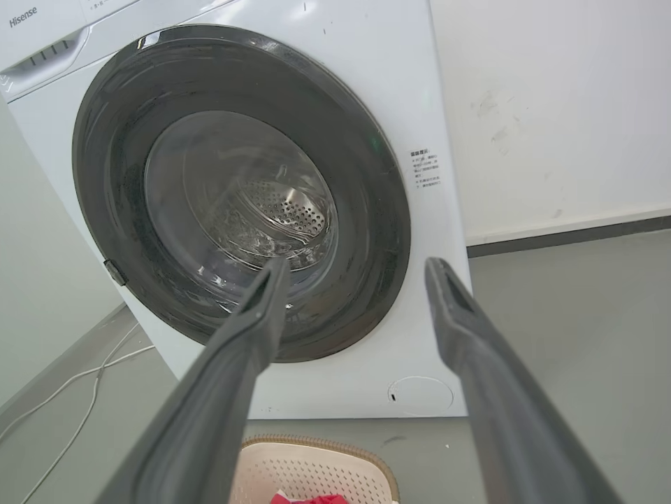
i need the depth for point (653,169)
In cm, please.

86.4

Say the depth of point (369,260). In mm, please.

458

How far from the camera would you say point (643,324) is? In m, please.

0.695

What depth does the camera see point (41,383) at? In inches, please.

44.5

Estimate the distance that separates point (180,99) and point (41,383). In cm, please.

120.5

